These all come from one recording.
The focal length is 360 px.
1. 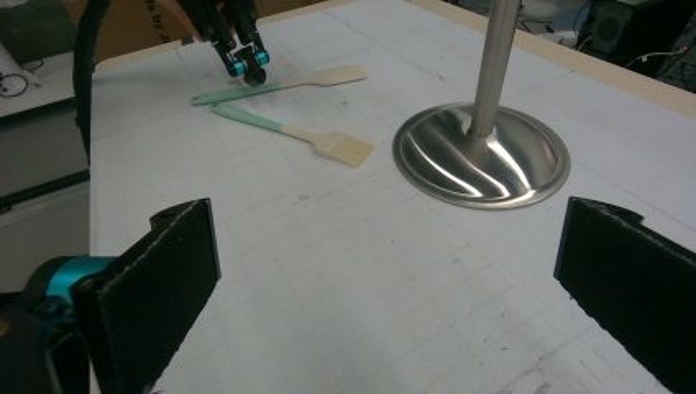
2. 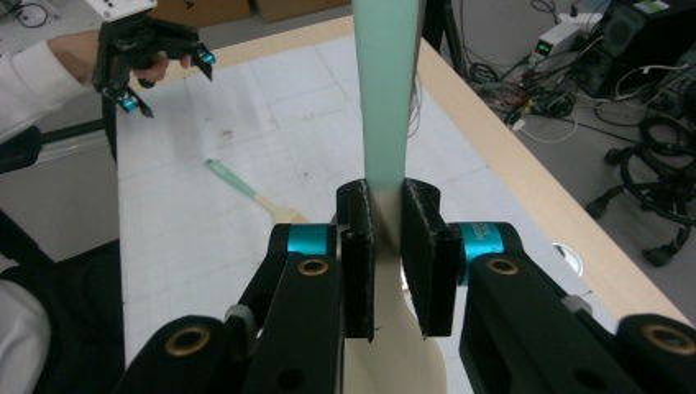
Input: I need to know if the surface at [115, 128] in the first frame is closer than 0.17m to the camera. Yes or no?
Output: no
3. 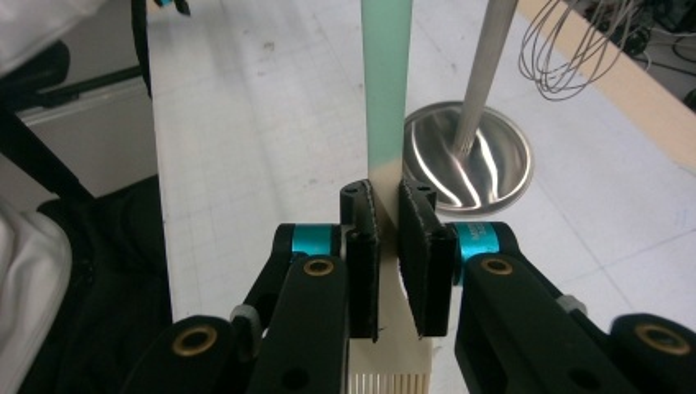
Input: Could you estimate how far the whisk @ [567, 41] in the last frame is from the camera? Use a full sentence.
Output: From where the picture was taken, the whisk @ [567, 41] in the last frame is about 0.451m away.
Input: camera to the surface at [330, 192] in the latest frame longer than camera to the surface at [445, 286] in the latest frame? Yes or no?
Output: yes
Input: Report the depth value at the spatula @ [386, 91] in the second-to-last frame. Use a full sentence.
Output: Seen from the camera, the spatula @ [386, 91] in the second-to-last frame lies at a depth of 0.081m.
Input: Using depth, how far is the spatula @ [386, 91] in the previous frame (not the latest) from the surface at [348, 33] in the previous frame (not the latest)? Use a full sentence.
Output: A string stretched from the spatula @ [386, 91] in the previous frame (not the latest) to the surface at [348, 33] in the previous frame (not the latest) would measure 0.711m.
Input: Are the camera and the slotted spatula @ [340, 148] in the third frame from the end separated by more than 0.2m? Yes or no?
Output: yes
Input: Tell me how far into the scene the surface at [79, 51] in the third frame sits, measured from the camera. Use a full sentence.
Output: The camera is separated from the surface at [79, 51] in the third frame by 1.560m.
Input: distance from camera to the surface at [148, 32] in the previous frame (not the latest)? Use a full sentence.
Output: The estimated depth of the surface at [148, 32] in the previous frame (not the latest) from the camera is 0.461m.
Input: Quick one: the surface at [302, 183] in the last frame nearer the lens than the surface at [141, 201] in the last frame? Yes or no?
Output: yes
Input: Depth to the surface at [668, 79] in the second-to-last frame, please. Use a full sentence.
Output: The z-distance from the camera to the surface at [668, 79] in the second-to-last frame is 1.320m.
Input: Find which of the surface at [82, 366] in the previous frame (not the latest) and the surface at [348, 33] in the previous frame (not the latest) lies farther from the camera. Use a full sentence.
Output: Seen from the camera, of the surface at [82, 366] in the previous frame (not the latest) and the surface at [348, 33] in the previous frame (not the latest) the further one is the surface at [348, 33] in the previous frame (not the latest).
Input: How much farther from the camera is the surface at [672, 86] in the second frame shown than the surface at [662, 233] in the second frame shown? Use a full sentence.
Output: Relative to the surface at [662, 233] in the second frame shown, the surface at [672, 86] in the second frame shown is further back by 0.200m.
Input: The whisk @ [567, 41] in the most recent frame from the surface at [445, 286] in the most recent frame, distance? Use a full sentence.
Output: Measured point to point, the whisk @ [567, 41] in the most recent frame and the surface at [445, 286] in the most recent frame are 0.504m apart.
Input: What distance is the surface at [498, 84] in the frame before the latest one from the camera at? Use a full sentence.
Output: Measured from the camera, the surface at [498, 84] in the frame before the latest one is 1.486m away.
